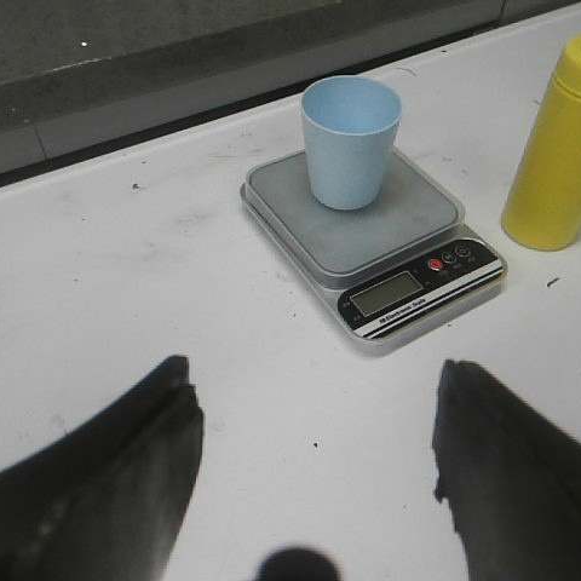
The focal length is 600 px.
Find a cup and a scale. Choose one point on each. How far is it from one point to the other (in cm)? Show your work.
Cup: at (350, 111), depth ≈ 46.4 cm
Scale: at (398, 265), depth ≈ 45.9 cm
Difference in the image plane ≈ 12.5 cm
Depth difference = 46.4 − 45.9 = 0.5 cm
Total distance = √(difference in the image plane² + depth difference²) = √(12.5² + 0.5²) = 12.5 cm
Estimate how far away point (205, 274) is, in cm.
47.4
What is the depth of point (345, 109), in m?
0.463
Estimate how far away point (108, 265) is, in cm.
47.6
